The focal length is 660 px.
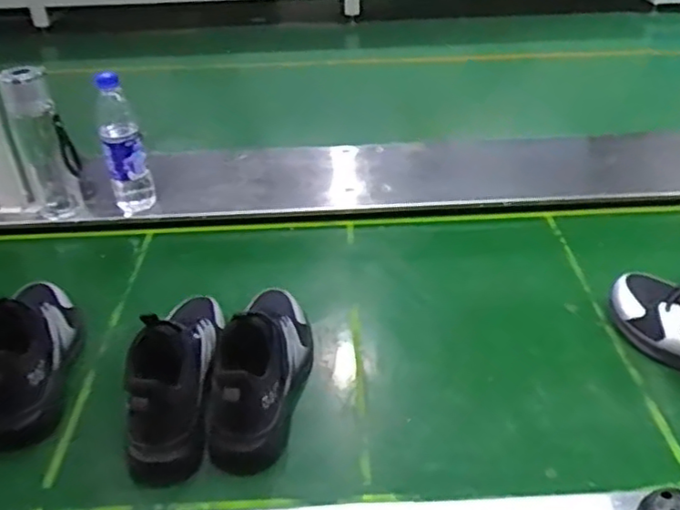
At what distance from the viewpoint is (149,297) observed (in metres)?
0.953

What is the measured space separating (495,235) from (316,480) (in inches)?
21.31

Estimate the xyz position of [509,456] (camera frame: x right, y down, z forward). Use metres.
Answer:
(0.180, 0.215, 0.704)

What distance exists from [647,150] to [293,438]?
978 millimetres

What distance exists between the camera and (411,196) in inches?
48.17

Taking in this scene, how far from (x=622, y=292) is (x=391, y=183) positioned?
1.542ft

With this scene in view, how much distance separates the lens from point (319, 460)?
0.703 metres

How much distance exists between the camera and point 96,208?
110.2 centimetres

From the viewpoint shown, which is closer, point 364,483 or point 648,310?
point 364,483

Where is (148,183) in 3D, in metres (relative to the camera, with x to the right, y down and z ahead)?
(-0.313, -0.117, 1.081)

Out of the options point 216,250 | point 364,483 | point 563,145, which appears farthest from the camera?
point 563,145

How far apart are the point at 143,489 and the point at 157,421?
0.248 feet

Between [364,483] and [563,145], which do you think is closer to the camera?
[364,483]

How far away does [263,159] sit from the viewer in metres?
1.209

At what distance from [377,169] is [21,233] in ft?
2.037

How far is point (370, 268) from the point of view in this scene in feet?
3.248

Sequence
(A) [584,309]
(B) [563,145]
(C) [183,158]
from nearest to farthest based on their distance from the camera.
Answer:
(A) [584,309] < (C) [183,158] < (B) [563,145]

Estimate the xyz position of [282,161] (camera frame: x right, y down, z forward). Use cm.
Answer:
(-10.5, -17.1, 120.7)

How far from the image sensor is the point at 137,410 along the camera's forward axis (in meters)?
0.632

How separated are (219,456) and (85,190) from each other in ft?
1.966

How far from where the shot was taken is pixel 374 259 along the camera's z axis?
1008mm

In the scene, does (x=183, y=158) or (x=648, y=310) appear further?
(x=183, y=158)

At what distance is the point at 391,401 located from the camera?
77.6 cm
